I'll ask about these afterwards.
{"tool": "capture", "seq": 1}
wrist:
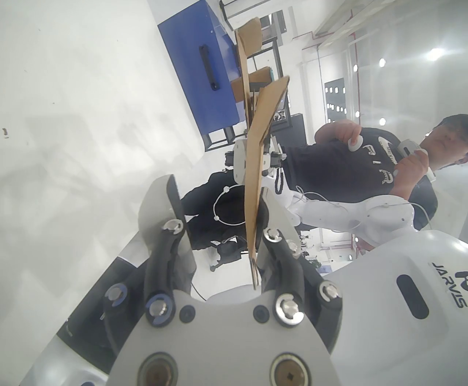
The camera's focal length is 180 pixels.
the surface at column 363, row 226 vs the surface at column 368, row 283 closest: the surface at column 368, row 283
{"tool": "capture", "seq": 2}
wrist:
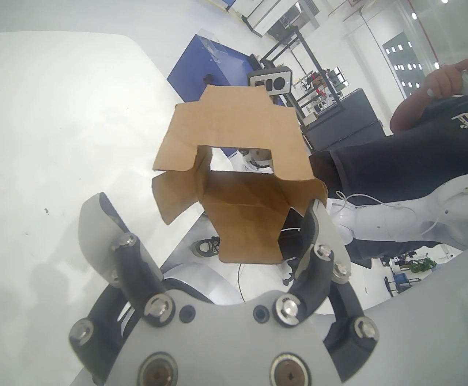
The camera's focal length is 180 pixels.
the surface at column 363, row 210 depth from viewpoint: 42.2 centimeters
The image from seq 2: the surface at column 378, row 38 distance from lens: 488.0 centimeters
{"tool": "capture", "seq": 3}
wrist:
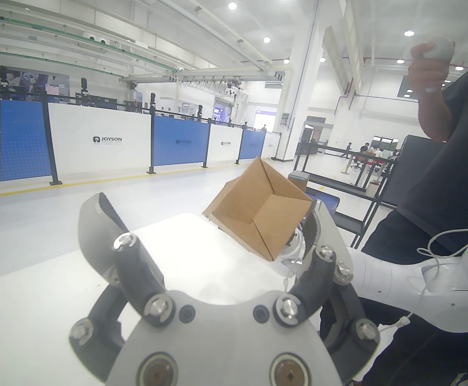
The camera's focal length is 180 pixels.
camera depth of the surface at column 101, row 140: 266.6 centimeters
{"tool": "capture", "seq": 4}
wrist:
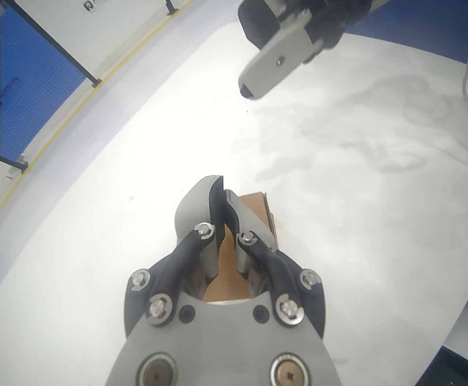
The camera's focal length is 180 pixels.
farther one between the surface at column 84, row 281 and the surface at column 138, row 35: the surface at column 138, row 35
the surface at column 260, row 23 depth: 16.4 centimeters
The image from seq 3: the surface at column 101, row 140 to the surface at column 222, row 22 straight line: 439.8 centimeters
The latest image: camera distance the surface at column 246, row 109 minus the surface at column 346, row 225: 11.0 centimeters
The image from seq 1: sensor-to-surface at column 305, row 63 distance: 619.3 centimeters
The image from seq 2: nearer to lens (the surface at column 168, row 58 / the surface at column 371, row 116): the surface at column 168, row 58
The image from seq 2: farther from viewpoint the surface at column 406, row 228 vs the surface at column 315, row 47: the surface at column 315, row 47
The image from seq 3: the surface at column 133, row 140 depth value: 302.5 centimeters
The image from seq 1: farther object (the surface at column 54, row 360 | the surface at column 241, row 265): the surface at column 241, row 265
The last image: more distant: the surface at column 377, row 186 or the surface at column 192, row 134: the surface at column 192, row 134
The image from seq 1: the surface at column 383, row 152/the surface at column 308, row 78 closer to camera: the surface at column 383, row 152
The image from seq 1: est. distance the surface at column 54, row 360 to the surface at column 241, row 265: 258.4 centimeters
